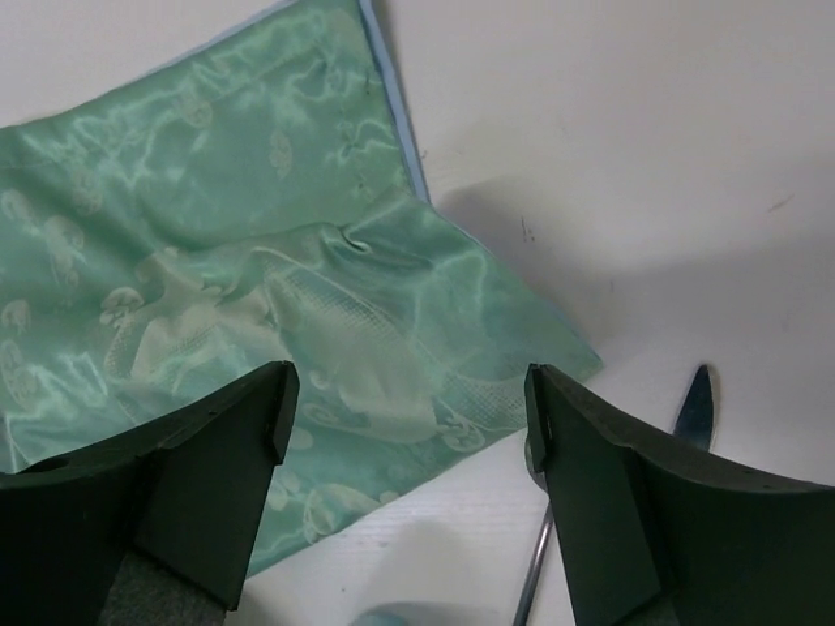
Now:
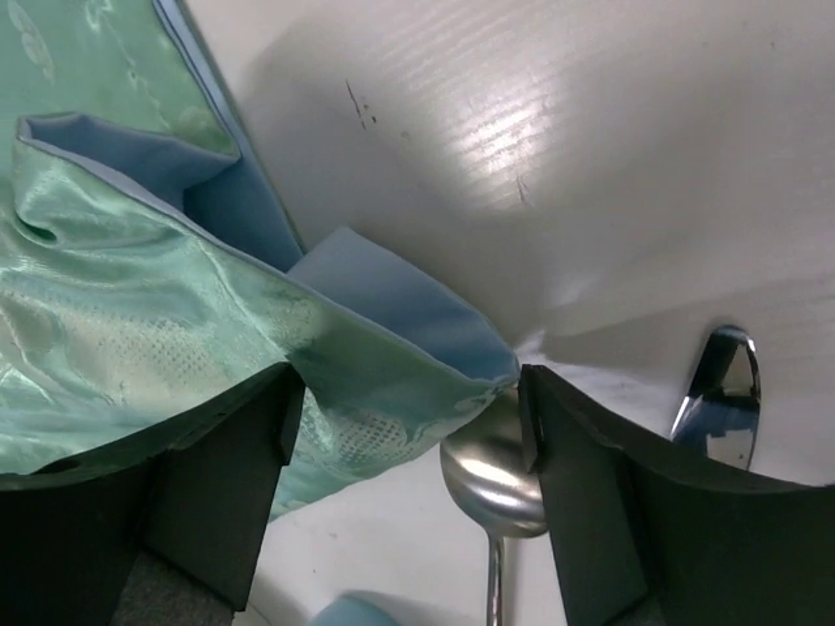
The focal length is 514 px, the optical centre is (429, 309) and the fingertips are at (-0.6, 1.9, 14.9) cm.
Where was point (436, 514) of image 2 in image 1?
[503, 499]
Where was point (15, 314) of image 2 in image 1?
[281, 303]
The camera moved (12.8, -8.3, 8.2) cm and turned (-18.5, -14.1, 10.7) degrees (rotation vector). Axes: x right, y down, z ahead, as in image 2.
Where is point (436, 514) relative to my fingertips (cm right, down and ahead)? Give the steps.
Same point in image 1: (503, 499)
Lens distortion: small
Without the rotation = (503, 499) rotated by (18.5, 14.1, -10.7) degrees = (651, 303)
Parallax in x = 651 − 436 = 215 px
Pixels from centre = 651 − 429 = 222 px
Depth = (focal length × move right − pixels from centre × move ahead) / parallax = (514 × 12.8 − 222 × 8.2) / 215 = (6579.2 − 1820.4) / 215 = 4758.8 / 215 = 22.1 cm
Right of the camera = (x − centre x) × depth / focal length = (436 − 429) × 22.1 / 514 = 0.3 cm
Down from the camera = (y − centre y) × depth / focal length = (514 − 309) × 22.1 / 514 = 8.8 cm
Offset = (right, down, depth) − fingertips = (0.3, 8.8, 22.1) − (-0.6, 1.9, 14.9) = (0.9, 6.9, 7.2) cm
Would closing now pinch that exact spot? no
